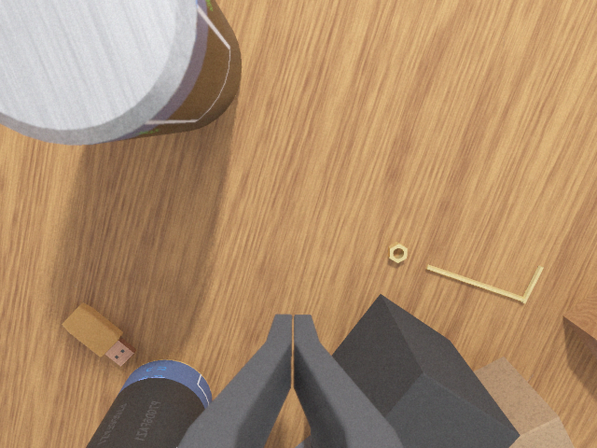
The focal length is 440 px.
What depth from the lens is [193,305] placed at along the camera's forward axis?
0.251 metres

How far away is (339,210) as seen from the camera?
0.787ft

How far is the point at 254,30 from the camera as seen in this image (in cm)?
21.7

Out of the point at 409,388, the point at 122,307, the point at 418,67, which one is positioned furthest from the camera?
the point at 122,307

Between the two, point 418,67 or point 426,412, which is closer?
point 426,412

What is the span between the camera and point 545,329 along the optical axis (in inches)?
10.27

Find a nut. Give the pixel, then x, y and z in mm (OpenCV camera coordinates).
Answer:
(400,256), at (57, 18, 245)

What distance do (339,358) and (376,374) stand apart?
0.047 meters

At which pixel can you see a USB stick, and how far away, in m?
(98,334), 0.245 m

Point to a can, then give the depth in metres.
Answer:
[114, 68], 0.105 metres

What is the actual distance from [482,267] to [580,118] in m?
0.094

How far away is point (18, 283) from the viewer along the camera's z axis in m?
0.244

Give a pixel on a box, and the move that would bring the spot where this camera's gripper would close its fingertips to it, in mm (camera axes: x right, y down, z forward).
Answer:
(420, 383), offset (51, 22, 14)

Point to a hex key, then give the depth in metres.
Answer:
[491,287], 0.250 metres

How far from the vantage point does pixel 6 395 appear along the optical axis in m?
0.261

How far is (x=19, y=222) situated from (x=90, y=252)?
0.040 metres

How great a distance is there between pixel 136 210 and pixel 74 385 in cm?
11.6

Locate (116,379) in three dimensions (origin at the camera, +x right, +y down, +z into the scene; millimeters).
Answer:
(-109, 93, 260)

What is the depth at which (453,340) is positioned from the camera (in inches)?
10.27

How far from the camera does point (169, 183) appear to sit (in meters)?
0.234

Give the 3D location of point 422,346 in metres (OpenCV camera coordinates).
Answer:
(0.059, 0.058, 0.207)

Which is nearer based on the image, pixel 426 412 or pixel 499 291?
pixel 426 412
